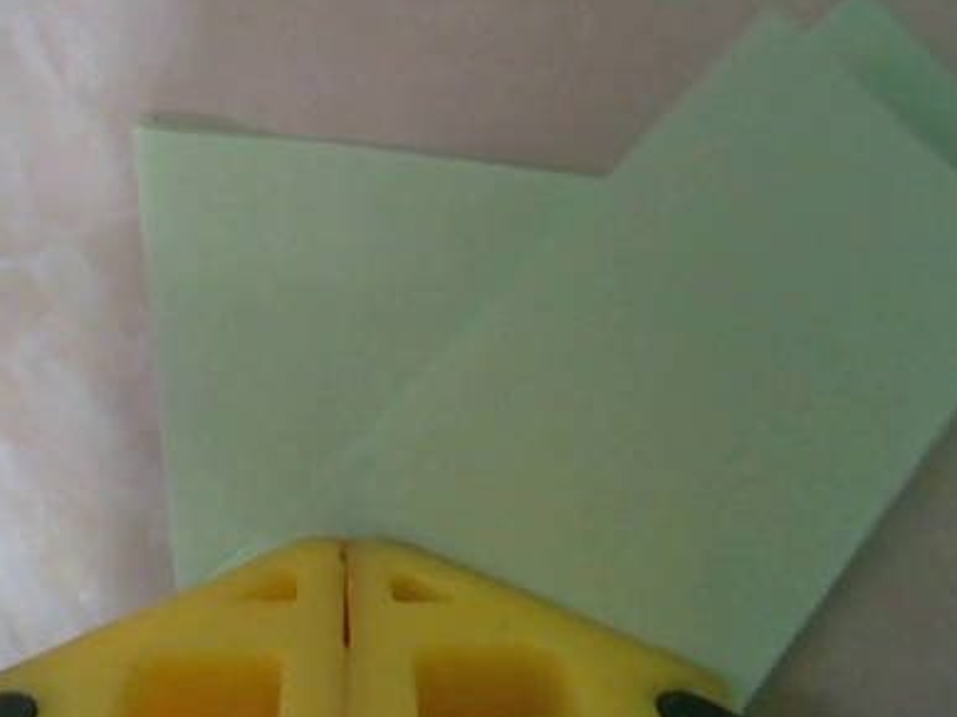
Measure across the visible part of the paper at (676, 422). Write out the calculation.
Real size: about 3.1 cm
Opposite edges: (534, 228), (812, 607)
Apparent size = sqrt((812 - 534)^2 + (607 - 228)^2) = 470 px
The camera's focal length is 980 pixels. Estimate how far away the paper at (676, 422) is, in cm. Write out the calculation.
Depth = focal length * real size / apparent size = 980 * 3.1 / 470 = 6.5 cm
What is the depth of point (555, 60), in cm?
6.8
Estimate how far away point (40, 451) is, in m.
0.136
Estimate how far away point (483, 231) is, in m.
0.075
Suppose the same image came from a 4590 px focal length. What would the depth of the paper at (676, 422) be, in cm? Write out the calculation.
Depth = focal length * real size / apparent size = 4590 * 3.1 / 470 = 30.3 cm
